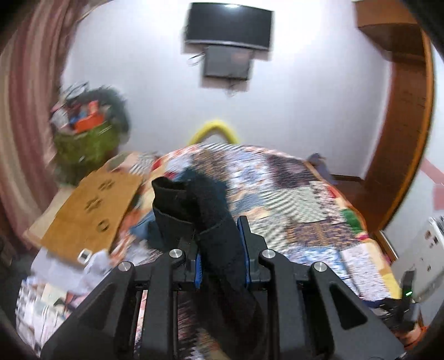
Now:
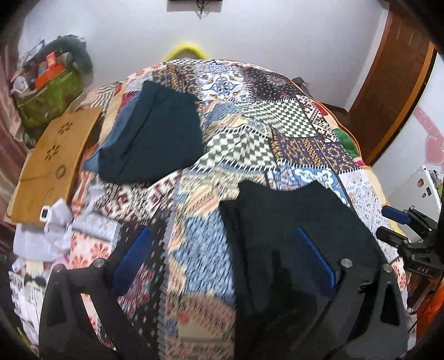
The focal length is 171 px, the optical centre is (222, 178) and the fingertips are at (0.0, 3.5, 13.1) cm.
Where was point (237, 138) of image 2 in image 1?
[260, 229]
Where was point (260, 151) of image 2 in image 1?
[277, 238]
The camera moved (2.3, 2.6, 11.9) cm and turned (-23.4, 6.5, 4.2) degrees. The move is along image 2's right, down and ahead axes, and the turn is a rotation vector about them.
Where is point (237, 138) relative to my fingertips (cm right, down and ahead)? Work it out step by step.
Same point in image 1: (260, 229)
Lens distortion: too large to triangulate
Depth ≈ 35.6 cm
Right of the camera ≈ 3.2 cm
Down from the camera ≈ -8.5 cm
From the fingertips = (right, down, depth) - fingertips = (3.2, -8.5, 35.6) - (0.0, 3.5, 13.1) = (3.2, -12.0, 22.5) cm
Between the fingers? no
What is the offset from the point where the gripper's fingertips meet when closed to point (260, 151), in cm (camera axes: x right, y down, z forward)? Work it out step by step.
Same point in image 1: (277, 238)
Lens distortion: too large to triangulate
Depth ≈ 36.7 cm
Right of the camera ≈ 8.2 cm
Down from the camera ≈ -6.0 cm
From the fingertips = (right, down, depth) - fingertips = (8.2, -6.0, 36.7) - (0.0, 3.5, 13.1) = (8.2, -9.5, 23.6) cm
Between the fingers? no
